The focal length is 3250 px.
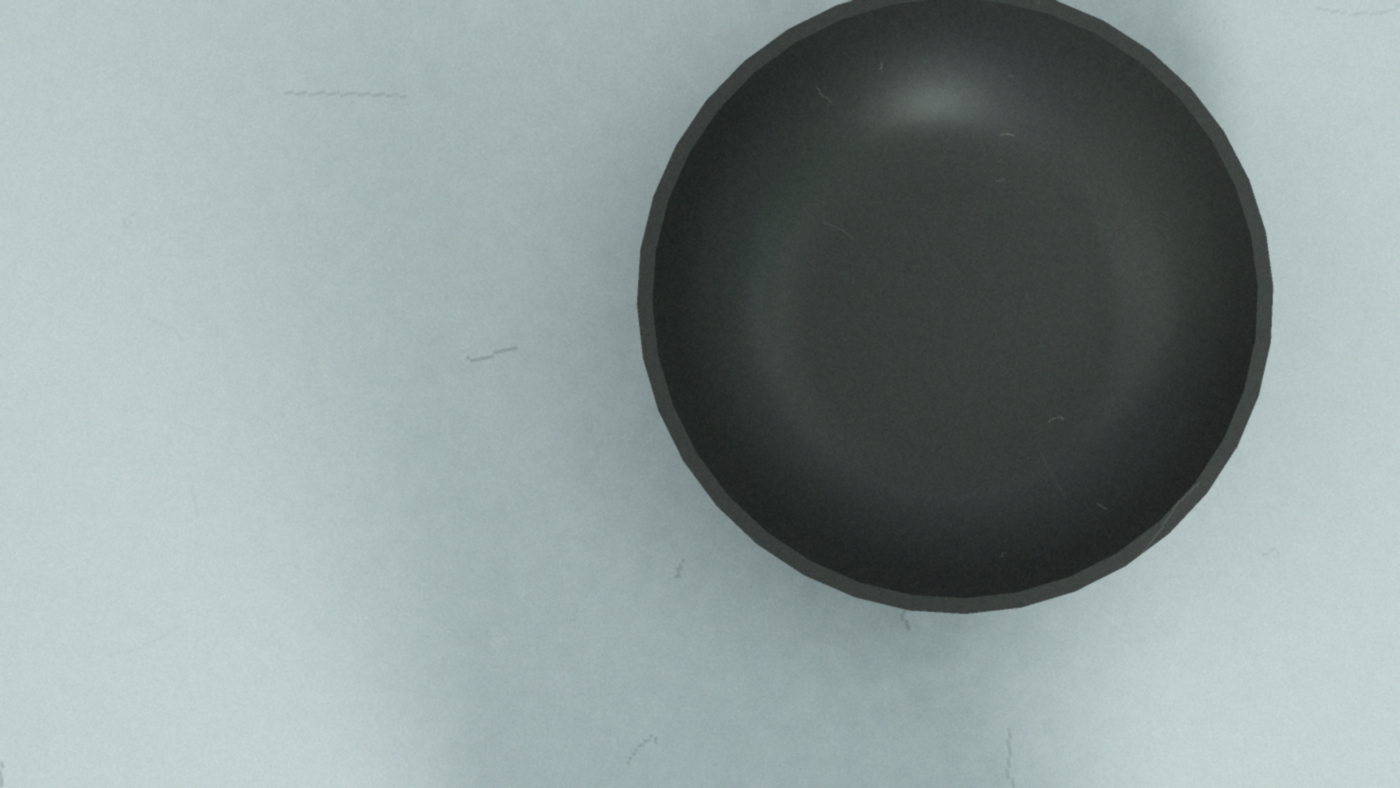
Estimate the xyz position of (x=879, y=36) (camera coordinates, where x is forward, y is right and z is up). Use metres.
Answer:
(0.636, 0.035, 0.070)

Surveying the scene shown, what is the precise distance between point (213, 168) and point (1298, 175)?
219 millimetres

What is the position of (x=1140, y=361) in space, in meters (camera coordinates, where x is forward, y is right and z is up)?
(0.642, 0.087, 0.006)

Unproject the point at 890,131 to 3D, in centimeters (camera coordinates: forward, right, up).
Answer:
(64.9, 3.8, 5.2)

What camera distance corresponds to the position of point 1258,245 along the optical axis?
0.62 meters

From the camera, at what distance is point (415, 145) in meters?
0.66

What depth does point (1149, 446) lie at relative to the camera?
24.95 inches

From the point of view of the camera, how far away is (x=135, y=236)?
0.66 metres

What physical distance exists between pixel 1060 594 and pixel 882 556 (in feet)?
0.12

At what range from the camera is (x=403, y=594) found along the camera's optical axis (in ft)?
2.12

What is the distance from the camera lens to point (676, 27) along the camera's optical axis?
658 millimetres

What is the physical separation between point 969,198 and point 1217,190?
0.166 ft

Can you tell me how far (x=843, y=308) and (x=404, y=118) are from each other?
9.7 cm

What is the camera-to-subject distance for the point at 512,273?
2.143ft

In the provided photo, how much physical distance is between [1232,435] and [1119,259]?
4.7 centimetres

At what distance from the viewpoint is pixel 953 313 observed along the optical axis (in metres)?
0.65

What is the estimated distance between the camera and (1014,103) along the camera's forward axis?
645mm

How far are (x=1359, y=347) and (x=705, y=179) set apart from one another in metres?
0.14
